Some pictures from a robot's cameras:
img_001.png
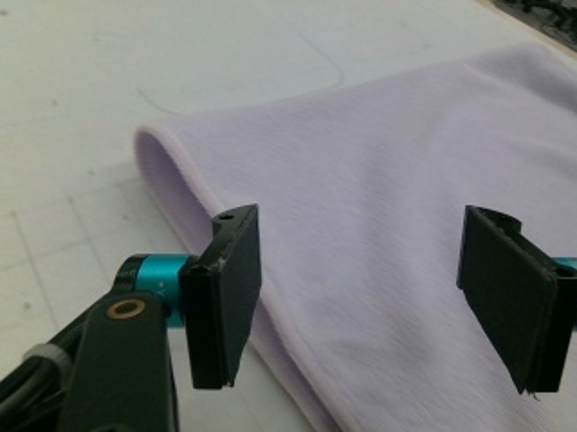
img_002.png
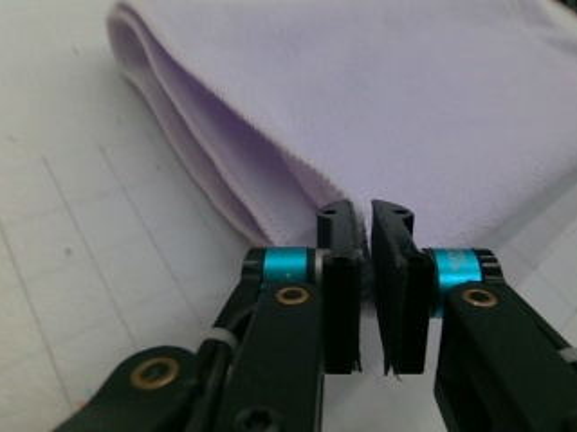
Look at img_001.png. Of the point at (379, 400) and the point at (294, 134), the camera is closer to the point at (379, 400).
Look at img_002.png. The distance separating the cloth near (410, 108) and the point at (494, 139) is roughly 5.0 cm.
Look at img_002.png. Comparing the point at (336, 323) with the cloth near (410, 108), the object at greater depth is the cloth near (410, 108).
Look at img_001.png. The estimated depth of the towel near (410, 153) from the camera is 24.1 cm.
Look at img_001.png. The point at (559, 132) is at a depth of 29.6 cm.
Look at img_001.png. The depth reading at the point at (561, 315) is 6.6 cm.
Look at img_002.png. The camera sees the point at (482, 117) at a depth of 21.6 cm.
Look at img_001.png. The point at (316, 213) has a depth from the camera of 19.3 cm.
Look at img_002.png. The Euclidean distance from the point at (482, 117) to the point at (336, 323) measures 18.7 cm.
